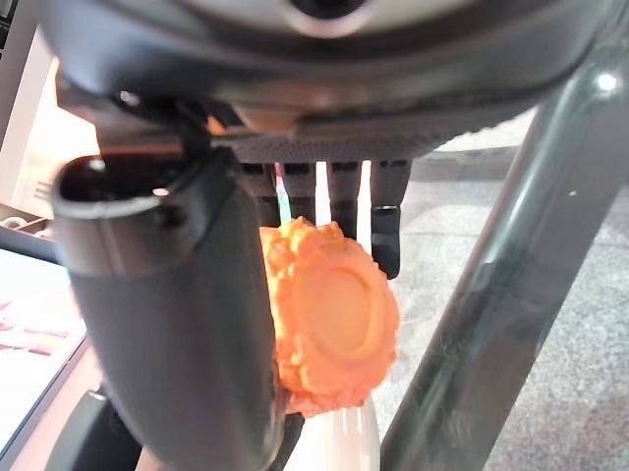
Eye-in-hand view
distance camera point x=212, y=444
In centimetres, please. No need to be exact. About 9 cm from the camera.
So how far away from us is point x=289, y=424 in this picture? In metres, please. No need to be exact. That's 0.11 m.
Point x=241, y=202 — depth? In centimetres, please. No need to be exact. Roughly 7 cm.
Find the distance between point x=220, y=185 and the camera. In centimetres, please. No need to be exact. The camera is 6 cm from point x=220, y=185.
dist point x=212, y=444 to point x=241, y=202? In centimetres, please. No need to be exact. My estimate is 7 cm.
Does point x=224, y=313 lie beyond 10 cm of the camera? No.
